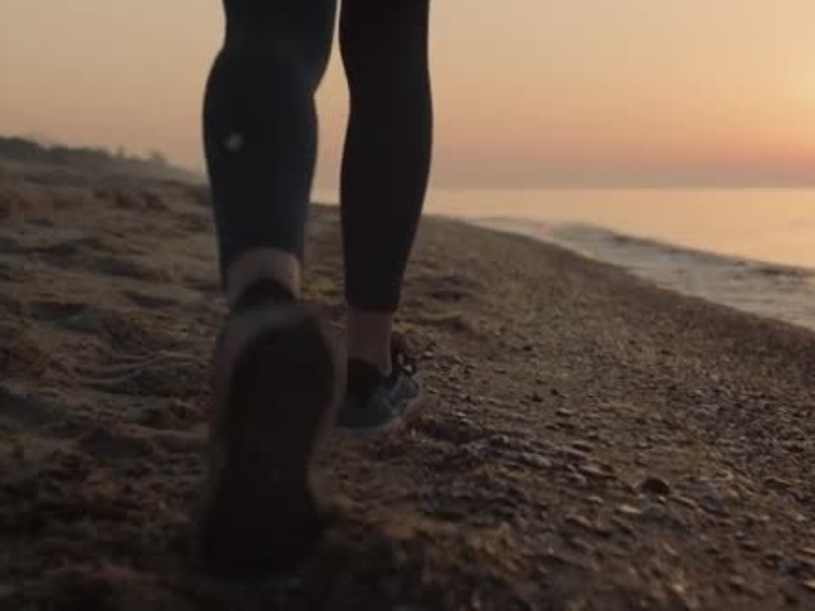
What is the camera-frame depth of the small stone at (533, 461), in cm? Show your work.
Edges: (519, 453), (551, 466)
Real span across the view ≈ 6.6 cm
Span in pixels = √((551 - 519)² + (466 - 453)²) = 35 px
Focal length ≈ 870 px
Depth = focal length × real span / span in pixels = 870 × 6.6 / 35 = 164.1 cm
